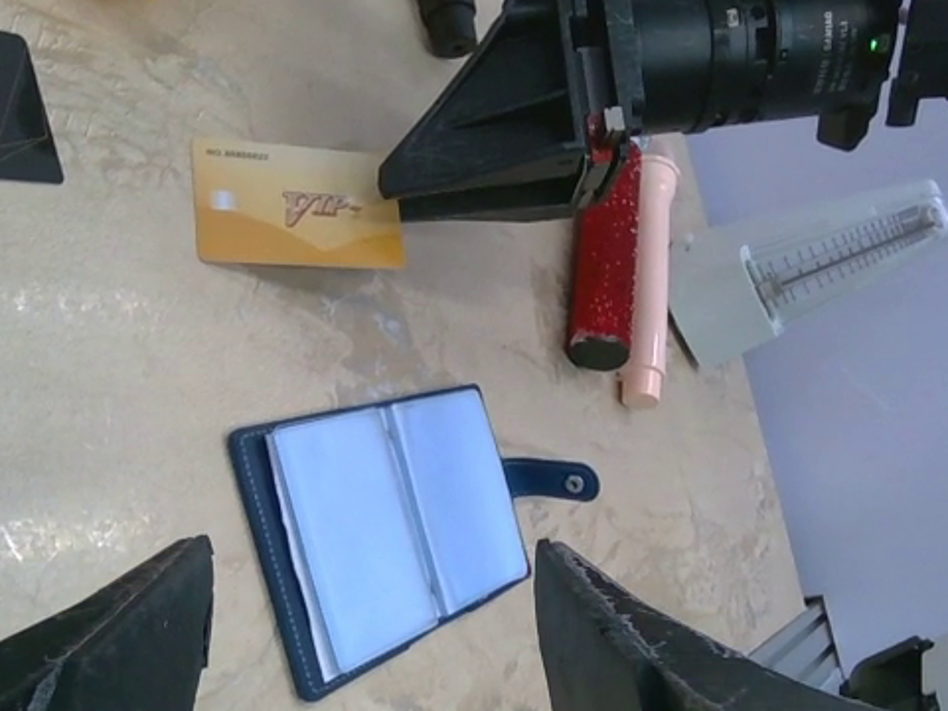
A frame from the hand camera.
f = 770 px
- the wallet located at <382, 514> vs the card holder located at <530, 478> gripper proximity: the wallet
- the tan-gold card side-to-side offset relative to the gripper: left by 5 cm
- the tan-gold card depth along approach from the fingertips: 21 cm
